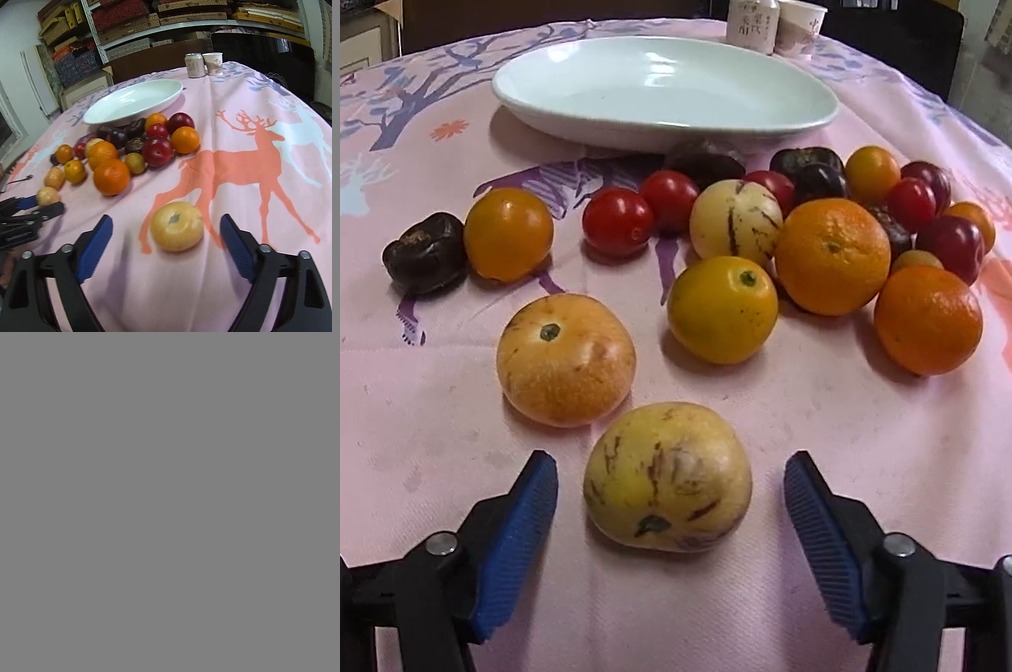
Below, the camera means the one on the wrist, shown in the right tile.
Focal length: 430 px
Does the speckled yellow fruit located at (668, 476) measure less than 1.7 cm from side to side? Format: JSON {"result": false}
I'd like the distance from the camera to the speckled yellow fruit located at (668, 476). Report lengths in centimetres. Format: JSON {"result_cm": 9.1}
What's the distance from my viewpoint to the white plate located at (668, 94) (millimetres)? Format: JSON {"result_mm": 306}
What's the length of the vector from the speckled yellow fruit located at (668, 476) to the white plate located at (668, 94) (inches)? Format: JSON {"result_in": 12.6}
